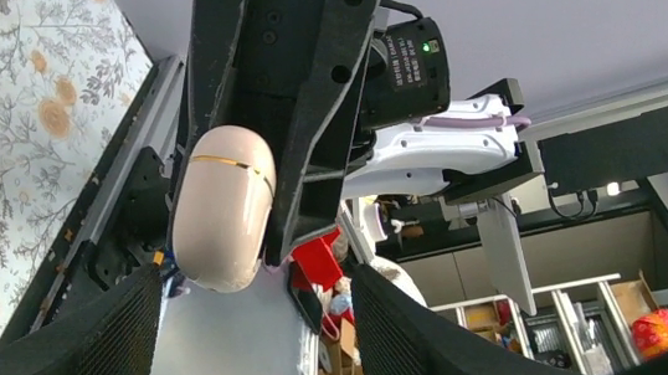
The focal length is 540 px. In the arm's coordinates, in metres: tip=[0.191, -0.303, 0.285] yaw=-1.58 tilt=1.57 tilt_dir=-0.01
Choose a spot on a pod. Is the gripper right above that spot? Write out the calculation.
Pod: at (229, 179)
Spot straight below the gripper: left of the picture
Gap right in the picture ≈ -0.028 m (as if seen from straight overhead; perspective puts the point's pixel right of the landing spot)
Gap up in the picture ≈ 0.009 m
Picture right, in the arm's axes = (cos(yaw), sin(yaw)) = (cos(-1.58), sin(-1.58)) = (-0.009, -1.000)
Picture up, in the arm's axes = (-sin(yaw), cos(yaw)) = (1.000, -0.009)
Move = gap right · picture right + gap up · picture up = -0.028 · (-0.009, -1.000) + 0.009 · (1.000, -0.009) = (0.009, 0.028) m
New position = tip + move = (0.191, -0.303) + (0.009, 0.028) = (0.200, -0.275) m
Length of the move = √(0.009² + 0.028²) = 0.029 m
Lined up (within 0.02 m)? 0.029 ≥ 0.02, so no
